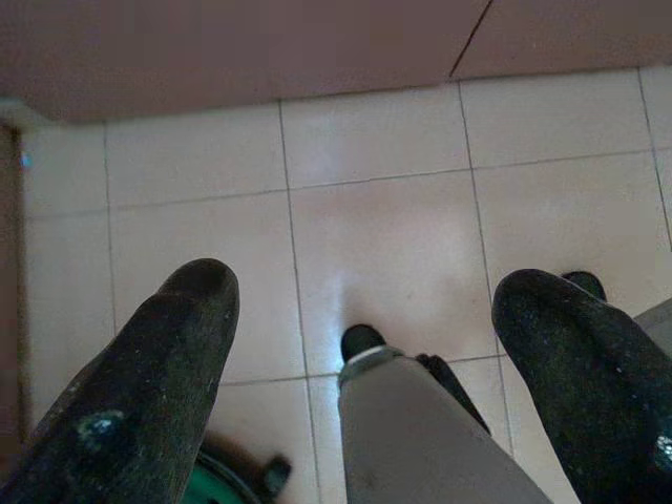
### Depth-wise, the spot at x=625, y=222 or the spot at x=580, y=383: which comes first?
Between the spot at x=625, y=222 and the spot at x=580, y=383, the one closer to the camera is the spot at x=580, y=383.

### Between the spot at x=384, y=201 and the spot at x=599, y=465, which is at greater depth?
Comparing the spot at x=599, y=465 and the spot at x=384, y=201, the more distant object is the spot at x=384, y=201.

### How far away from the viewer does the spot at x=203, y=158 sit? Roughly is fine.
The z-distance from the camera to the spot at x=203, y=158 is 66 cm.

